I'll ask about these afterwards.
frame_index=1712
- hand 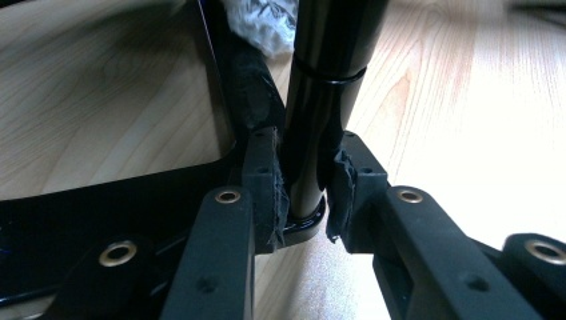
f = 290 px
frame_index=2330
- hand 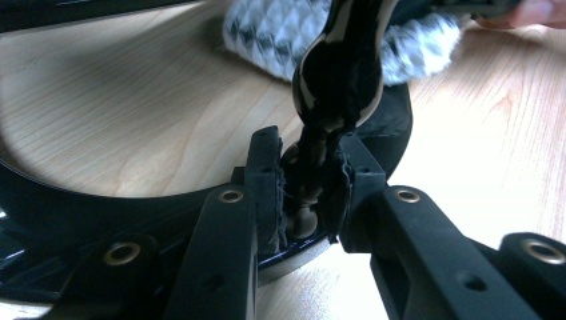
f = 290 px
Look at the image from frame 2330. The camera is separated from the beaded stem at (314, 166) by 8.4 cm.
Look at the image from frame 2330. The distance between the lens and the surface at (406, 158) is 14.8 cm.
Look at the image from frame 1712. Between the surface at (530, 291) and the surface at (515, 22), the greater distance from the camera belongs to the surface at (515, 22).
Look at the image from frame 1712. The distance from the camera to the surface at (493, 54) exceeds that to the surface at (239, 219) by 14.4 cm.
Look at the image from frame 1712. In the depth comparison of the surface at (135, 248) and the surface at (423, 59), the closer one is the surface at (135, 248).
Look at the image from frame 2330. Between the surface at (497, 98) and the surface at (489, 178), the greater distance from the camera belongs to the surface at (497, 98).
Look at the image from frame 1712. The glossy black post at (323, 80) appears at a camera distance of 6.7 cm.
